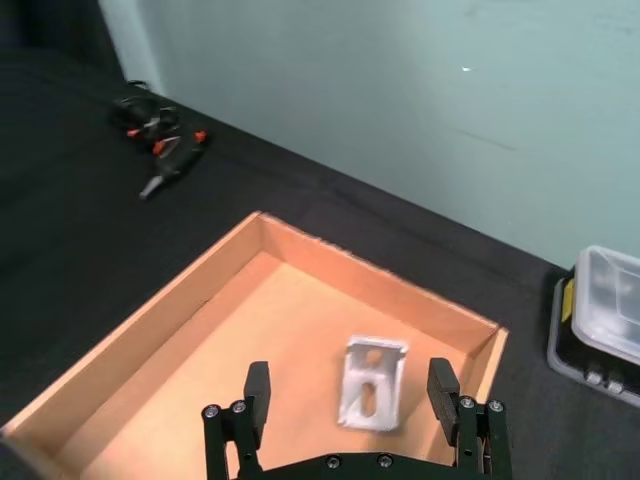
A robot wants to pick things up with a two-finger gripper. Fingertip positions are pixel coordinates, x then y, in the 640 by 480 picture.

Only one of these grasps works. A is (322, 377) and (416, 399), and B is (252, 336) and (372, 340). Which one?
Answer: A

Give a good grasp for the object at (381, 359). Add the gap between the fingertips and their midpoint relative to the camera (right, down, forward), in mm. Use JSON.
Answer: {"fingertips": [[331, 371], [409, 390]], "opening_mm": 50, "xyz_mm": [32, 88, 247]}

